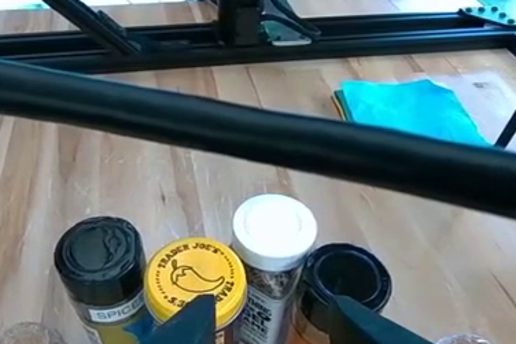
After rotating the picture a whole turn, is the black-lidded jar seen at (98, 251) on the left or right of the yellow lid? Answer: left
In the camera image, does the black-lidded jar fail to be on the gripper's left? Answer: no
